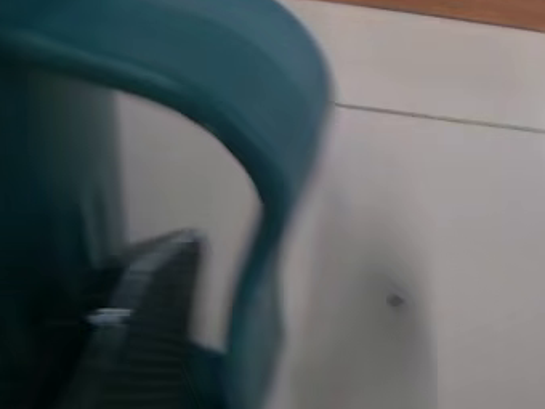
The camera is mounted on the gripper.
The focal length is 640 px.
> I'm trying to figure out if the surface at column 417, row 273 or the surface at column 207, row 39 is closer to the camera. Which?
The surface at column 207, row 39
> Work out how far the surface at column 446, row 382 is from the camera's viewpoint. In metres, please.
~0.132 metres
> Work out how far the surface at column 37, row 26 is from the camera's viewpoint. In metres, please.
~0.059 metres
> What's the depth to the surface at column 353, row 8? In metres, please.
~0.230 metres
> Please tell me whether the surface at column 489, row 334 or the surface at column 480, row 198 is farther from the camera.
The surface at column 480, row 198
